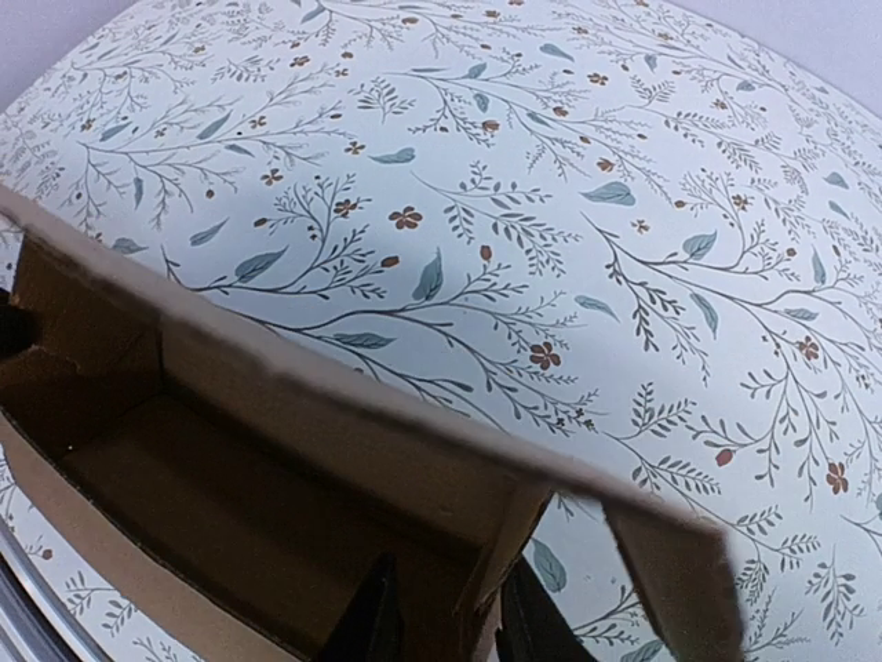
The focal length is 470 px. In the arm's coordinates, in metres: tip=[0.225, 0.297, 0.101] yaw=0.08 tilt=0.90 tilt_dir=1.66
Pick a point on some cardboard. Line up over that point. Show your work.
Cardboard: pixel (237, 475)
Where the gripper would land: (451, 561)
Gap right in the image ≈ -0.092 m
Gap up in the image ≈ 0.032 m
Image right, in the arm's axes = (cos(yaw), sin(yaw)) = (cos(0.08), sin(0.08)) = (0.997, 0.080)
Image up, in the arm's axes = (-sin(yaw), cos(yaw)) = (-0.080, 0.997)
Move = gap right * image right + gap up * image up = -0.092 * (0.997, 0.080) + 0.032 * (-0.080, 0.997) = (-0.094, 0.025) m
Target = tip + move = (0.225, 0.297) + (-0.094, 0.025) = (0.131, 0.322) m
Distance to move = sqrt((-0.094)^2 + 0.025^2) = 0.097 m
Lined up before the move (within 0.02 m)? 0.097 >= 0.02, so no
